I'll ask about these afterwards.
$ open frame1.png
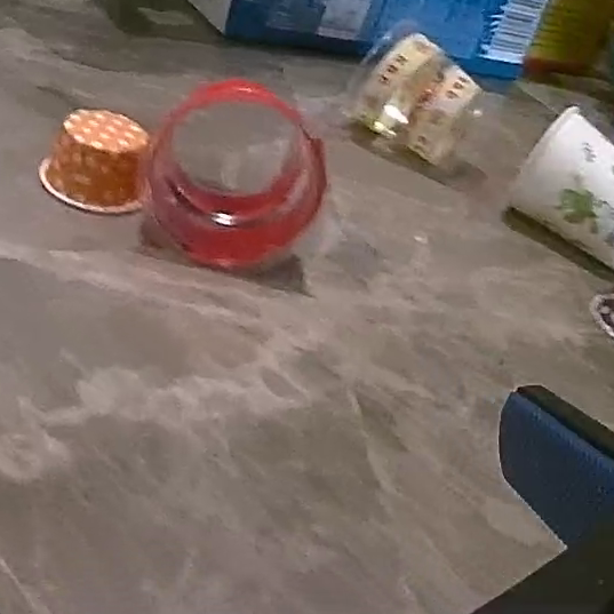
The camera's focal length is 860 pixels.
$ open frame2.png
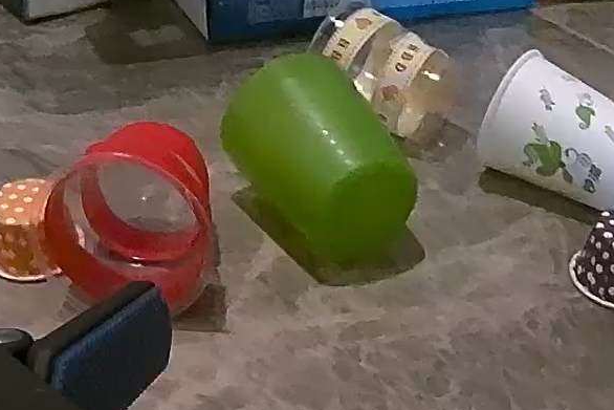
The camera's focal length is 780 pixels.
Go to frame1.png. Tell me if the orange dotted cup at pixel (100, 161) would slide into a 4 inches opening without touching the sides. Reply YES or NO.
YES
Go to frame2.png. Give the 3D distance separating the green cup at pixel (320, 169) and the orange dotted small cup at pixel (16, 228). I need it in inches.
5.3 inches
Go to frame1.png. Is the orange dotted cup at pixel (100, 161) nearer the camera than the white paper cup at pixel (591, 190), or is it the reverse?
the orange dotted cup
